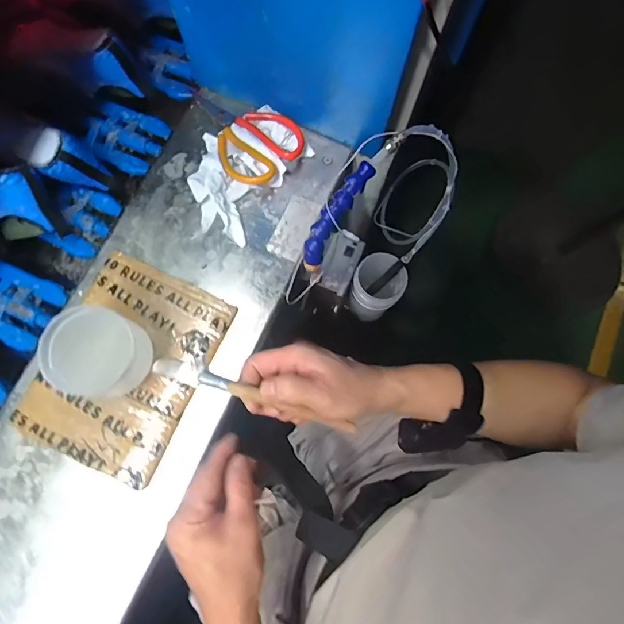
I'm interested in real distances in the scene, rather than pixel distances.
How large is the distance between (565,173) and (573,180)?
37 mm

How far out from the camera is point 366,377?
0.355 metres

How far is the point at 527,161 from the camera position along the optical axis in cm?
132.8

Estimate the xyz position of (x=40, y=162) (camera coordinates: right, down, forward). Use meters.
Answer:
(-0.348, -0.192, 0.513)

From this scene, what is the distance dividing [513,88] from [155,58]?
1.019 metres

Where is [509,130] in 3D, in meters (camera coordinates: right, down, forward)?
(0.620, -0.571, 1.257)

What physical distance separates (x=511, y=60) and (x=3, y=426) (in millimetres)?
1442

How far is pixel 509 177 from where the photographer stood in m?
1.469

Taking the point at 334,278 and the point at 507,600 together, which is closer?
the point at 507,600

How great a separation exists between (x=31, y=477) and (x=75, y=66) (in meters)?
0.577

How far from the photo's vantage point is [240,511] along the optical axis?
343 mm

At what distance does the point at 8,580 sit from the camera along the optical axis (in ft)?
1.423

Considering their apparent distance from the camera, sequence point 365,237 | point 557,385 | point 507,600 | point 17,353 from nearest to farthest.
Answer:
point 507,600
point 557,385
point 17,353
point 365,237

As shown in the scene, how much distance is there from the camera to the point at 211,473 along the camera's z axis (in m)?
0.365

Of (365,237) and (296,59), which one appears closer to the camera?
(296,59)

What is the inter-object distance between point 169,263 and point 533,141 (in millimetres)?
1180

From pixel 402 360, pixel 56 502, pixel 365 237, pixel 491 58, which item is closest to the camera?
pixel 56 502

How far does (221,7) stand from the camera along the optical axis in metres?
0.435

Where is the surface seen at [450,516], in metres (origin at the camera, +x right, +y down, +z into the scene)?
(0.115, 0.170, 0.333)

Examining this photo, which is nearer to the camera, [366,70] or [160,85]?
[366,70]

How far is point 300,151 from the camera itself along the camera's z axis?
1.771ft

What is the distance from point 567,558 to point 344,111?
50.8cm

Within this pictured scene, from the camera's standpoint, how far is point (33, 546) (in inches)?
17.46
